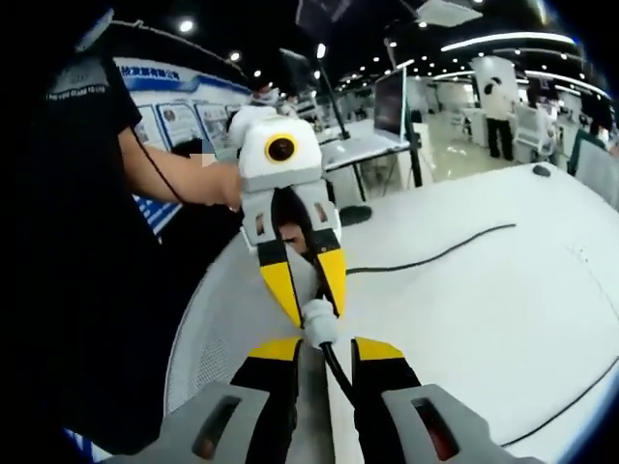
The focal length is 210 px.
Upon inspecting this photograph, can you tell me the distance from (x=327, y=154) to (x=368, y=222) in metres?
0.33

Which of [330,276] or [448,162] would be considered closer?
[330,276]

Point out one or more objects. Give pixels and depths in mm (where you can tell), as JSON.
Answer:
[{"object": "short black cable", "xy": [337, 372]}, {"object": "gland", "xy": [319, 316], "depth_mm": 120}]

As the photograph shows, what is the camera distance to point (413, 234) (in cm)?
42.5

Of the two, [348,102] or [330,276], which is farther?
[348,102]

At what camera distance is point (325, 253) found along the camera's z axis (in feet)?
0.53

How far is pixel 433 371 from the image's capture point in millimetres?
193

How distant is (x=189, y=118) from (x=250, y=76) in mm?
2069

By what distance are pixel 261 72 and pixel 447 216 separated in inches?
154.46

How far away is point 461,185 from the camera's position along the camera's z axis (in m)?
0.53

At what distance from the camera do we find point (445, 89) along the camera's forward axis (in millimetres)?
3360

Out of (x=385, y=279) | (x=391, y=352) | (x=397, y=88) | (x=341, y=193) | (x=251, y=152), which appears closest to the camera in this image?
(x=391, y=352)

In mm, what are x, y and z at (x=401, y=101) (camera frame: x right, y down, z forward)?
(231, -386, 439)

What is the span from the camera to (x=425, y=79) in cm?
356.4

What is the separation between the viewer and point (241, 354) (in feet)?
0.75

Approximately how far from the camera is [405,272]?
0.35 meters

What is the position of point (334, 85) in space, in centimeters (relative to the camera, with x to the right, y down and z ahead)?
(38.3, -386.6, 401.9)

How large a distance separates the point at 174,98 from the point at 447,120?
17.082 feet
